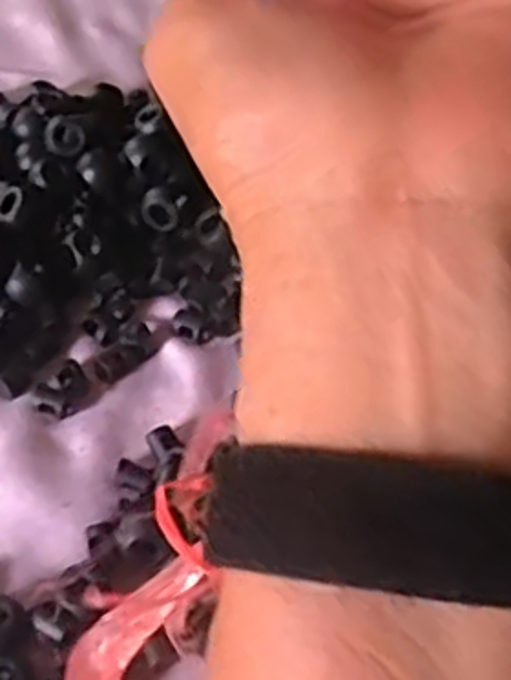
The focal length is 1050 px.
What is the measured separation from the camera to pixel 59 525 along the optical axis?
0.33 m

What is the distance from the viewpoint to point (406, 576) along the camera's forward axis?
16.3 centimetres

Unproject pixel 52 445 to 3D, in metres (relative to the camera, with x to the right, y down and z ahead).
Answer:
(-0.069, 0.036, 0.350)

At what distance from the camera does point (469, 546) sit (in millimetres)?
163

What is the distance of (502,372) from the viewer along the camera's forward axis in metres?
0.17

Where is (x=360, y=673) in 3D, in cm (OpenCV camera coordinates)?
(1.6, 5.2, 16.4)

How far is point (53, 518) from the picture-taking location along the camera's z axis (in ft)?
1.10

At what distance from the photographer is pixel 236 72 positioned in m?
0.19

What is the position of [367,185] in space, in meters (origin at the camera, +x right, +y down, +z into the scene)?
(0.019, -0.026, 0.176)

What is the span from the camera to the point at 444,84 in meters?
0.18

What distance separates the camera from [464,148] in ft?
0.57

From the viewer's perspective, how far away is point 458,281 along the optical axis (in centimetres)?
17.3
